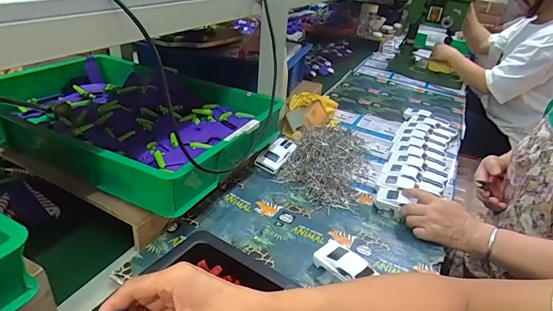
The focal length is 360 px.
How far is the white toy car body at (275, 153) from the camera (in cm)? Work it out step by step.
Opposite edges: (288, 139), (263, 169)
Physical size ≈ 9.0 cm
Size in pixels = √((288 − 263)² + (169 − 139)²) = 39 px
Distance from the camera = focal length × physical size / size in pixels = 360 × 9.0 / 39 = 83.1 cm
